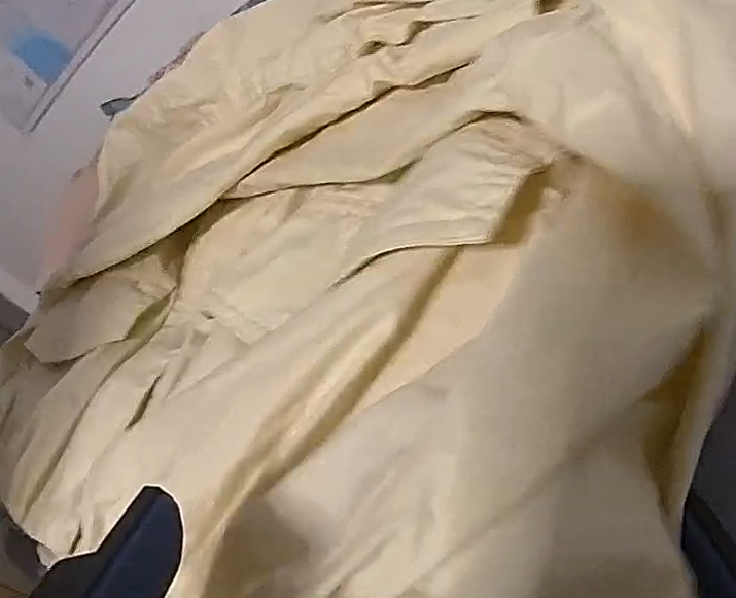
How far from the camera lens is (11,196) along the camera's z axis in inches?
46.09

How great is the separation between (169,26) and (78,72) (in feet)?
0.662

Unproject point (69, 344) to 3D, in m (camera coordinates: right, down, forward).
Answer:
(-0.175, 0.025, 0.345)

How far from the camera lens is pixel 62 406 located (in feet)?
1.003

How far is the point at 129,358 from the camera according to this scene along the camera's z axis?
0.301m

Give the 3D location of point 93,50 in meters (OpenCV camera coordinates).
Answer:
(-0.364, -0.328, 0.740)

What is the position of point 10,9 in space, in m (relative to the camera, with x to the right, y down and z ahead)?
(-0.487, -0.395, 0.703)

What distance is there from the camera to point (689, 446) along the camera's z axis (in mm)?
101

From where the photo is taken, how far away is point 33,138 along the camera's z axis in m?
0.965

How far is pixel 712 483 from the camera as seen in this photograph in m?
0.114

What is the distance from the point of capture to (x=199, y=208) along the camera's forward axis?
0.317 m

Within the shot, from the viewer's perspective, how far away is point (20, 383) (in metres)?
0.369

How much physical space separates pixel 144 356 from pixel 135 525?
0.207 metres

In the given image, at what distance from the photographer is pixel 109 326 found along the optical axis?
0.328 m

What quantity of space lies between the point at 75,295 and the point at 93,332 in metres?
0.051
